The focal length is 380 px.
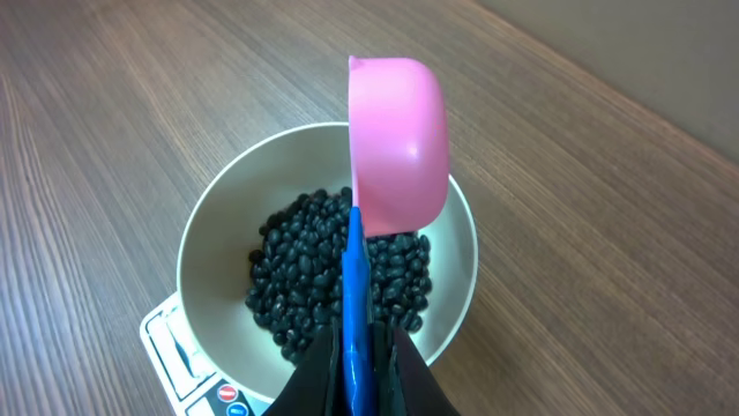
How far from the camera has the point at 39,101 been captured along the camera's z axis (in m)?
0.43

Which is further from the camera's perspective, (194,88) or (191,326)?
(194,88)

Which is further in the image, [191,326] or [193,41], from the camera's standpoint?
[193,41]

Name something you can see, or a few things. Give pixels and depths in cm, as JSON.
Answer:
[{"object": "scoop", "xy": [398, 139], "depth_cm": 11.7}, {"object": "beans", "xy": [295, 277], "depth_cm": 24.0}, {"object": "bowl", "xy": [214, 232], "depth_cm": 23.6}]

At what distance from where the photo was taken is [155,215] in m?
0.35

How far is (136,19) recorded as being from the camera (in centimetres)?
48.8

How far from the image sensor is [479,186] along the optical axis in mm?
331

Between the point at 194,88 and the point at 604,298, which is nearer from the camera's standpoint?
the point at 604,298

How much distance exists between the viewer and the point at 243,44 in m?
0.45

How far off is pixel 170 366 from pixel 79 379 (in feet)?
0.28

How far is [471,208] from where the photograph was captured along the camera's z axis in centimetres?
32.2

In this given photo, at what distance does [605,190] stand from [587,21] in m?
0.17

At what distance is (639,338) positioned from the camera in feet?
0.87

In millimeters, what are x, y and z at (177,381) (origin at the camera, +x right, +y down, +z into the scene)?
(-134, 124, 263)

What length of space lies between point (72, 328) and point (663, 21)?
1.797 ft

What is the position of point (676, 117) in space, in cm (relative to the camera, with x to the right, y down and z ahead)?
(28.5, -8.3, 34.1)

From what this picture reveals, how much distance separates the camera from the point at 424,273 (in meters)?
0.25

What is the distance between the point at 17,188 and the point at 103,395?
0.798 feet
